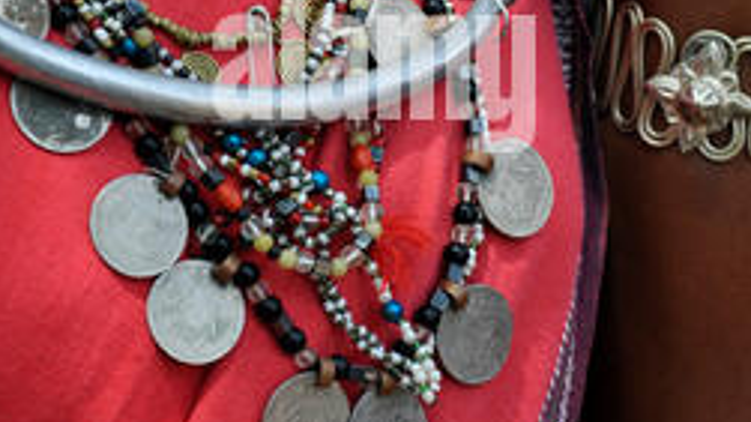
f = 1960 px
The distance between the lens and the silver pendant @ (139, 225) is 55 cm.
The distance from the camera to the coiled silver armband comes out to 62 cm.
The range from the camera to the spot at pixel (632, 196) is 64 cm.
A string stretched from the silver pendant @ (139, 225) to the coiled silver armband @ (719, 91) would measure 19 cm.
